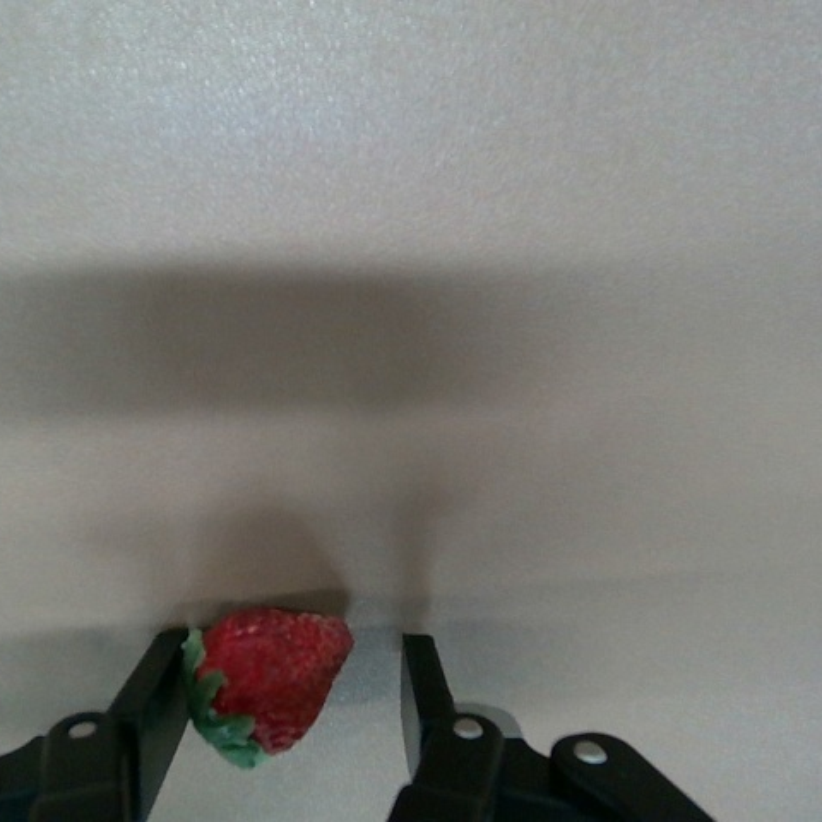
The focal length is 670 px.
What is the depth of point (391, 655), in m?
0.16
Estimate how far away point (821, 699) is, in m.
0.17
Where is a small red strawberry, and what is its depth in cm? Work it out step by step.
Location: (264, 668)
Opposite edges: (217, 747), (285, 610)
Apparent size = √((285 - 217)² + (747 - 610)²) = 153 px
True size ≈ 2.9 cm
Distance = focal length · true size / apparent size = 670 · 2.9 / 153 = 12.7 cm
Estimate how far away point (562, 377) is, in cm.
13.8
